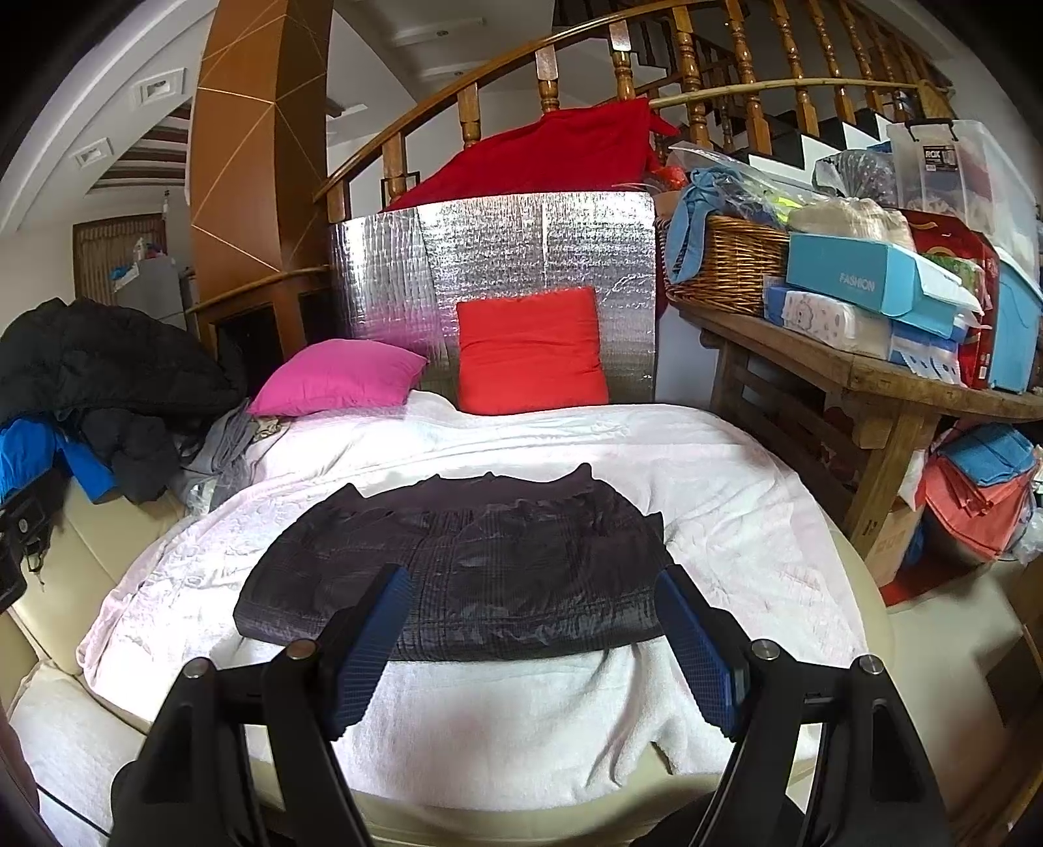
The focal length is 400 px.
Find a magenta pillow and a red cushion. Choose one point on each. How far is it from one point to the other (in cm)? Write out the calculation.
Magenta pillow: pixel (338, 372), depth: about 79.1 cm
Red cushion: pixel (530, 354), depth: about 103.4 cm
Difference in the image plane: about 42.6 cm
Depth difference = 103.4 - 79.1 = 24.3 cm
Total distance = sqrt(difference in the image plane^2 + depth difference^2) = sqrt(42.6^2 + 24.3^2) = 49.0 cm
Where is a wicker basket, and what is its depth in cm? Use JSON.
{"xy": [740, 251], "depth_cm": 64.8}
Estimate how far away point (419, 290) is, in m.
1.094
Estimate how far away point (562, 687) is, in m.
0.334
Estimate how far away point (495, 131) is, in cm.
97.4
